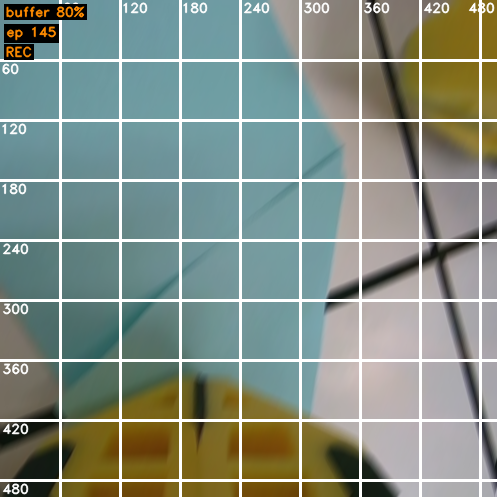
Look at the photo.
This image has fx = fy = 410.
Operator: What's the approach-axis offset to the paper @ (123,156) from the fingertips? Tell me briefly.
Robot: Estimated 0.025m.
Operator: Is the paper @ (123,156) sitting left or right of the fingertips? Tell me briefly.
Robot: My answer: left.
